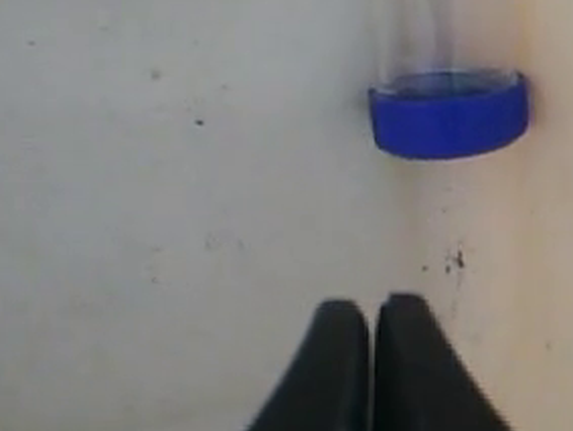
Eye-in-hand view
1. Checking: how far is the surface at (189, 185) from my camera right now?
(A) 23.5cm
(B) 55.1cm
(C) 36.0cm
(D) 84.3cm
(A)
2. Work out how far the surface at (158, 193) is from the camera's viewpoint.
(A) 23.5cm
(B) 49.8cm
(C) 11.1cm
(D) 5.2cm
(A)
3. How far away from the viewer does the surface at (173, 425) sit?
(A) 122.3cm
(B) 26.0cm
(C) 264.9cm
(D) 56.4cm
(B)
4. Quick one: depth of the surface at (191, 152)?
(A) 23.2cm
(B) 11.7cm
(A)
